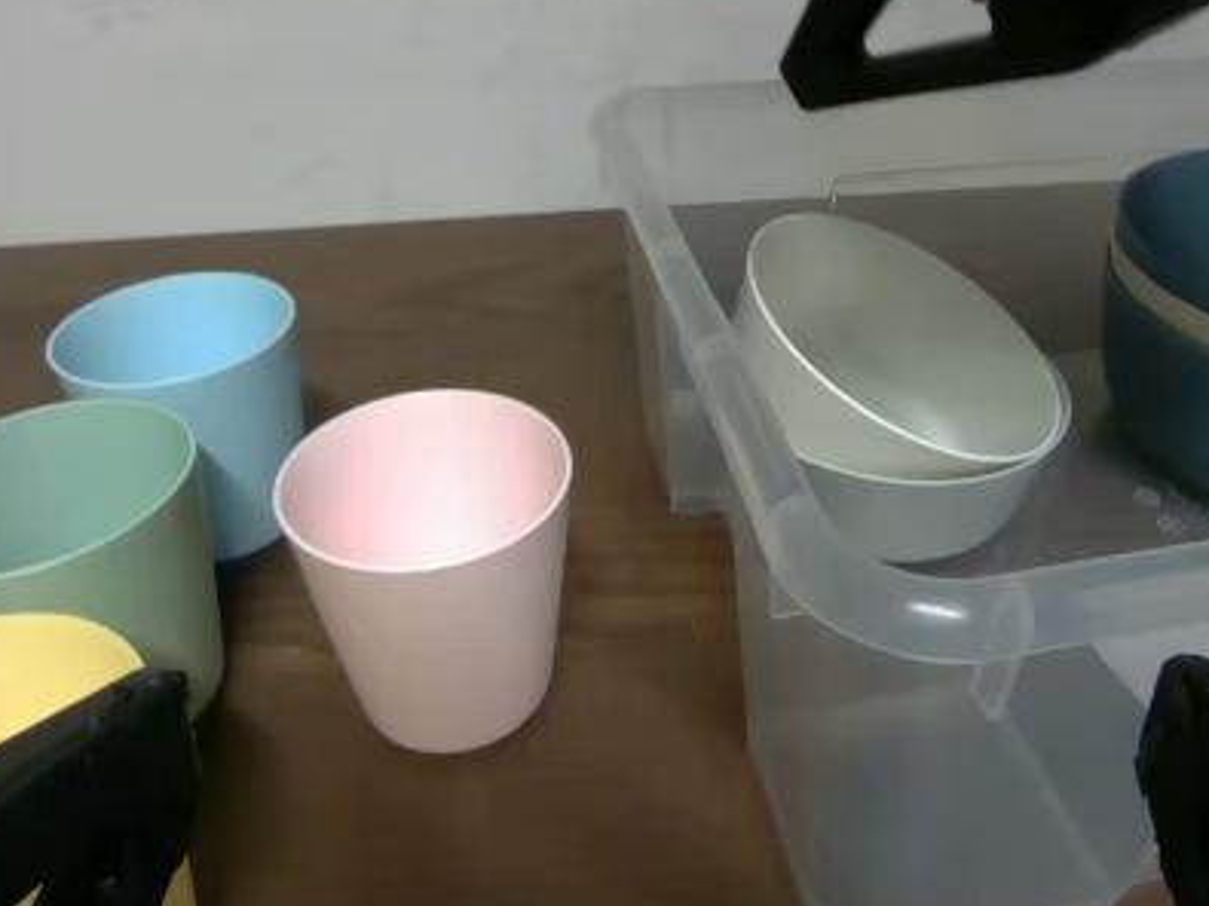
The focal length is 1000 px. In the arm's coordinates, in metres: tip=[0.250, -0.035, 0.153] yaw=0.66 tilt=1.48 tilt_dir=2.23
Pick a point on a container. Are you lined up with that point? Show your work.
Container: at (876, 681)
Spot straight below the gripper: below the image
Gap right in the image ≈ 0.039 m
Gap up in the image ≈ 0.049 m
Image right, in the arm's axes = (cos(yaw), sin(yaw)) = (cos(0.66), sin(0.66)) = (0.790, 0.613)
Image up, in the arm's axes = (-sin(yaw), cos(yaw)) = (-0.613, 0.790)
Move = gap right × image right + gap up × image up = 0.039 × (0.790, 0.613) + 0.049 × (-0.613, 0.790) = (0.001, 0.063) m
Goal = tip + move = (0.250, -0.035) + (0.001, 0.063) = (0.251, 0.028) m
Length of the move = √(0.001² + 0.063²) = 0.063 m
Lined up (within 0.02 m)? 0.063 ≥ 0.02, so no
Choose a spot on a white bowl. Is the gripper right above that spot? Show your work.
White bowl: at (898, 365)
Spot straight below the gripper: below the image
Gap right in the image ≈ 0.096 m
Gap up in the image ≈ 0.257 m
Image right, in the arm's axes = (cos(yaw), sin(yaw)) = (cos(0.66), sin(0.66)) = (0.790, 0.613)
Image up, in the arm's axes = (-sin(yaw), cos(yaw)) = (-0.613, 0.790)
Move = gap right × image right + gap up × image up = 0.096 × (0.790, 0.613) + 0.257 × (-0.613, 0.790) = (-0.082, 0.262) m
Goal = tip + move = (0.250, -0.035) + (-0.082, 0.262) = (0.168, 0.227) m
Length of the move = √((-0.082)² + 0.262²) = 0.275 m
Lined up (within 0.02 m)? 0.275 ≥ 0.02, so no
